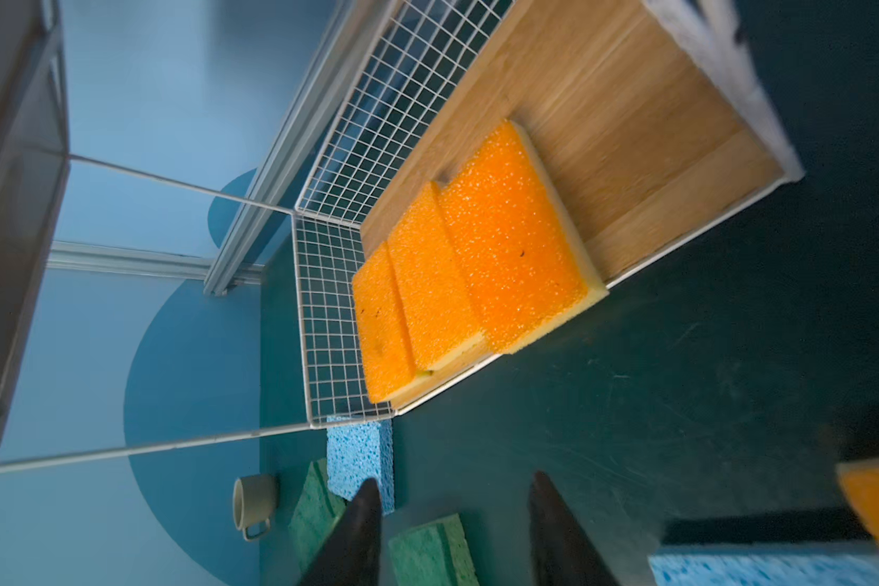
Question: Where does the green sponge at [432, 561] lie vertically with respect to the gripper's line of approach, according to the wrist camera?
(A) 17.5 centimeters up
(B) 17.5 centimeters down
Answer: (B)

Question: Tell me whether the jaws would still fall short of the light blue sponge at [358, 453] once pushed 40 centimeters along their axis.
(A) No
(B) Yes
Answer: (A)

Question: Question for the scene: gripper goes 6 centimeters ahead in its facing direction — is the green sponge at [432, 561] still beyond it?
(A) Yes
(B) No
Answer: (A)

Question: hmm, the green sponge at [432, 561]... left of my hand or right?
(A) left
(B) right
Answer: (A)

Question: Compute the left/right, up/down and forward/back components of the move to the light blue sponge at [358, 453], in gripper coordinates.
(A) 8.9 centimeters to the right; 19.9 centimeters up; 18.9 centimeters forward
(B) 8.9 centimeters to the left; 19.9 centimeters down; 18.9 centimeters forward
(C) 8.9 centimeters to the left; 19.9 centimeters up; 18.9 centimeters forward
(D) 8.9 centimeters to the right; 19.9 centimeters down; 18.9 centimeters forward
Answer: (B)

